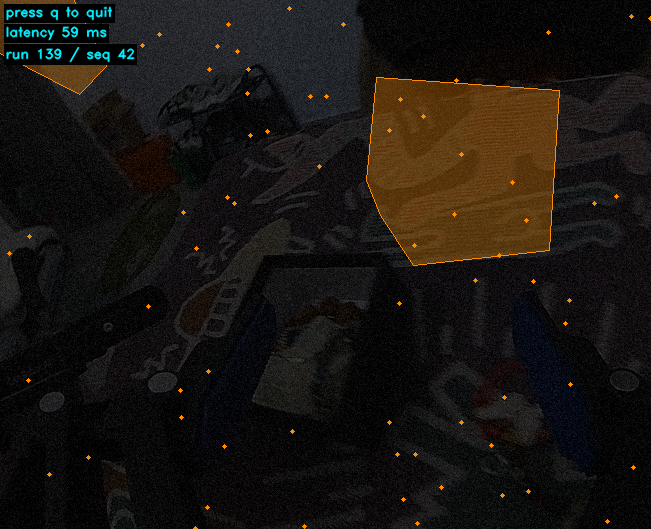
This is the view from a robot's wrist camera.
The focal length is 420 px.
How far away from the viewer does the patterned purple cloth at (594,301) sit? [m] 0.230 m.
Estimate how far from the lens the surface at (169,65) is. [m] 1.923 m.
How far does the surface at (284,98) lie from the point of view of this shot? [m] 1.931 m.
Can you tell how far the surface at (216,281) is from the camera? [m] 0.430 m.
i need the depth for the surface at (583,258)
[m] 0.251 m.
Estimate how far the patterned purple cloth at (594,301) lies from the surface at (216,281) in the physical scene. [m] 0.350 m.
